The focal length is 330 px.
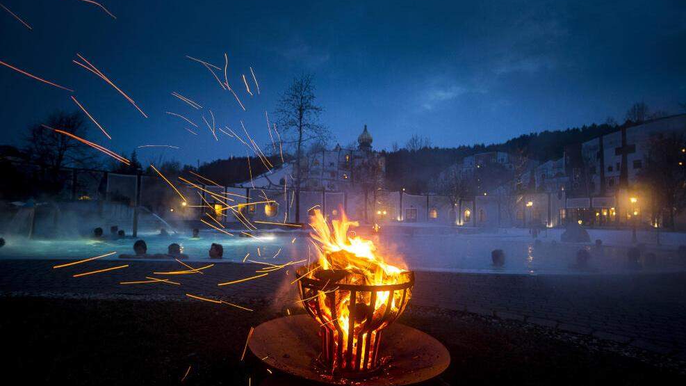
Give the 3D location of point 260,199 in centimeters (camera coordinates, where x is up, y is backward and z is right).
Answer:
(-69, -3575, -873)

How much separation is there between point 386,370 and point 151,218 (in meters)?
25.9

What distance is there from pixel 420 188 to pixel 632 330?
2003 inches

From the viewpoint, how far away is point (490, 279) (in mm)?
8587

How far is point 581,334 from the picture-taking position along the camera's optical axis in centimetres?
453

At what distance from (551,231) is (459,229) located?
357 inches

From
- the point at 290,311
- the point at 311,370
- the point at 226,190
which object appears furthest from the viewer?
the point at 226,190

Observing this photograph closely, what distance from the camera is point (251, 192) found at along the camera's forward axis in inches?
1402

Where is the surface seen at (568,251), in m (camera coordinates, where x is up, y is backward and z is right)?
(-2.90, -16.29, 11.15)

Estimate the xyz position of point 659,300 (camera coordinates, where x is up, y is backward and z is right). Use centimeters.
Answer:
(-219, -664, 646)

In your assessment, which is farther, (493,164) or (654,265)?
(493,164)

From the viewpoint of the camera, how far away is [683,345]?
13.8 feet

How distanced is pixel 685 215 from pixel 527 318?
124 ft

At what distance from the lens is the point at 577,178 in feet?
156

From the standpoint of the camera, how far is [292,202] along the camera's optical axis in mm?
36456

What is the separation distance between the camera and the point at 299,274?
2931 mm

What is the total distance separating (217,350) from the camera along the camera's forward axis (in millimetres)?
3802

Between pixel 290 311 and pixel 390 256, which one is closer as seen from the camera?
pixel 290 311

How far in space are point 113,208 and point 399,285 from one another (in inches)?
1027

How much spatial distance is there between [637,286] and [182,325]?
10.0 m

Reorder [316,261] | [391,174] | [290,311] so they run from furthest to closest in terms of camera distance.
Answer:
1. [391,174]
2. [290,311]
3. [316,261]

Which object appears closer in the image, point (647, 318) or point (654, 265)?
point (647, 318)

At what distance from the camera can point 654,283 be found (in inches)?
330
